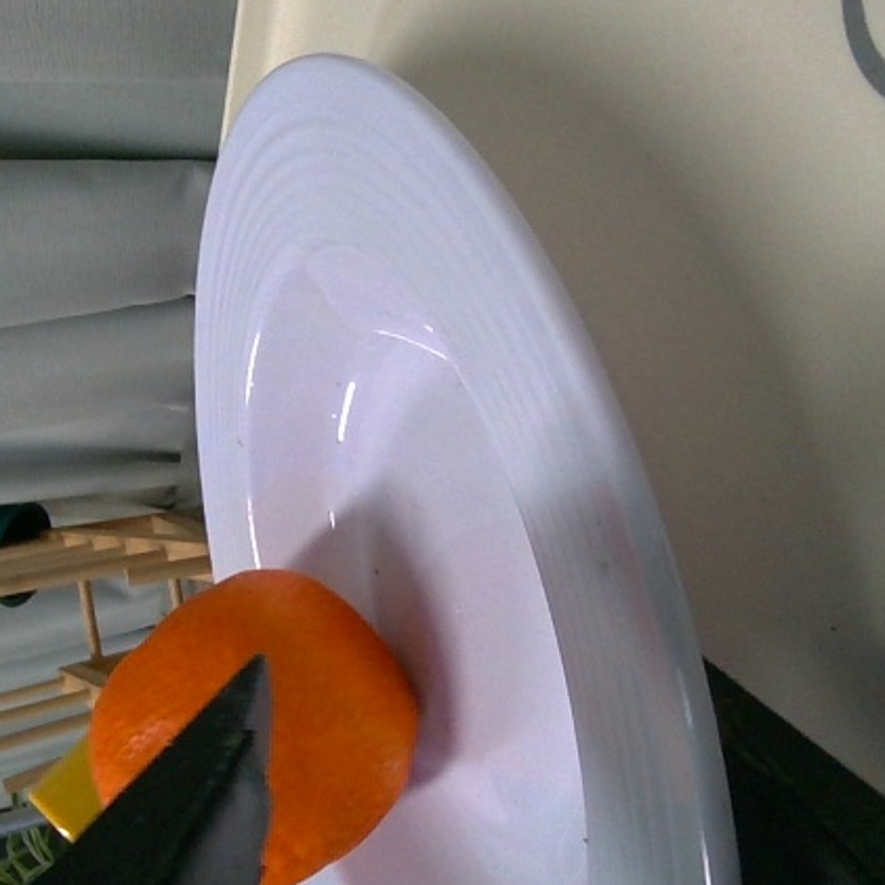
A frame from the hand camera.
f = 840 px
sideways alignment to the plate at column 415, row 440 = left by 0.3 cm
the plate at column 415, row 440 forward offset from the fingertips along the approach axis = 8.0 cm
